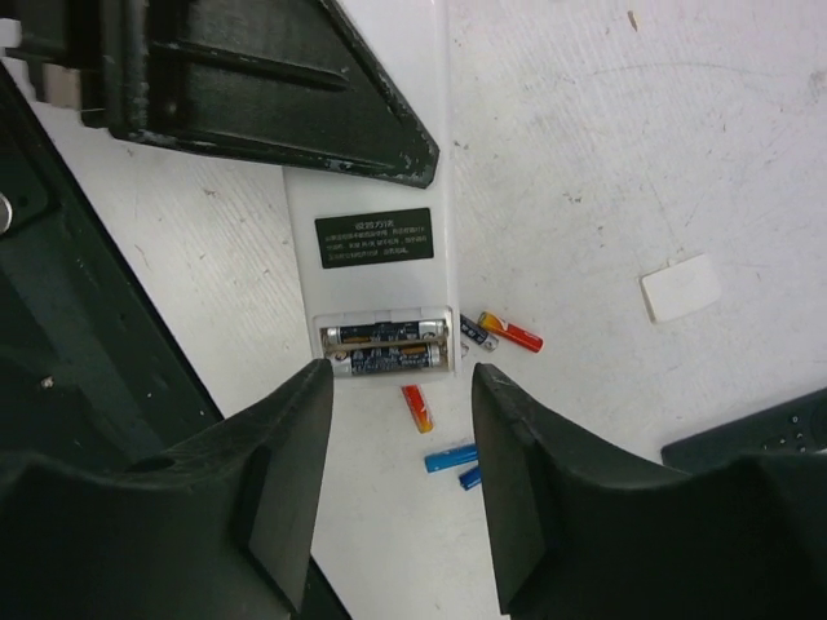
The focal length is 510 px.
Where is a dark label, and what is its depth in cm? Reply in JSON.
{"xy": [392, 235], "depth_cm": 16.3}
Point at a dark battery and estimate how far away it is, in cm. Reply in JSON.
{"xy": [472, 330], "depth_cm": 32.1}
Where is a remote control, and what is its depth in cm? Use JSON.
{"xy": [791, 426], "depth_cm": 34.1}
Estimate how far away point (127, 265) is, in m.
0.312
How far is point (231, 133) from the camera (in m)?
0.139
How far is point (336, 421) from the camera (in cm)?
33.4
